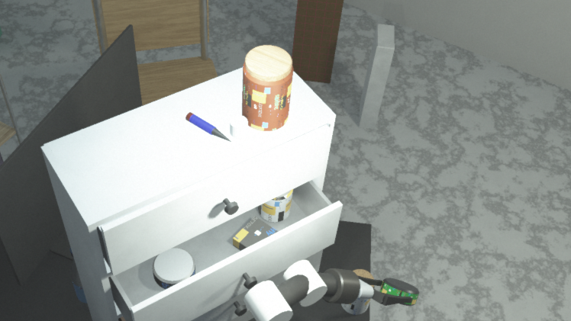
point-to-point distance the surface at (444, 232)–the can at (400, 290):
1.42m.
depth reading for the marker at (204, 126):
1.24m.
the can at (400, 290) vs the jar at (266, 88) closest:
The jar.
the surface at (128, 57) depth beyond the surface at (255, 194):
0.39m.
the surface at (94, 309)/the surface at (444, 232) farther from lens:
The surface at (444, 232).
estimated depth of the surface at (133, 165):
1.19m.
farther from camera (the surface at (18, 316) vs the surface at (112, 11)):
The surface at (112, 11).
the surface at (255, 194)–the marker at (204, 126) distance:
0.17m.
